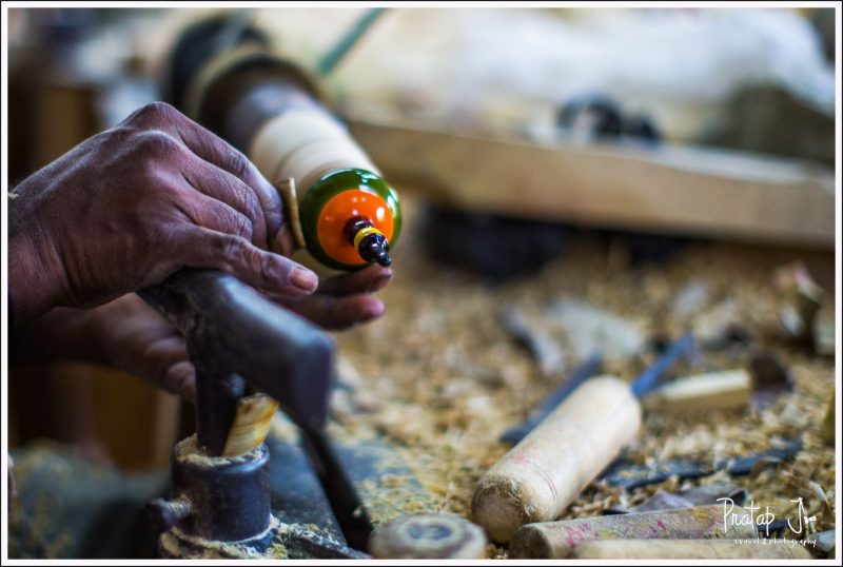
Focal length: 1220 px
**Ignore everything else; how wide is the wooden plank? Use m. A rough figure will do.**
I'd put it at 0.07 meters.

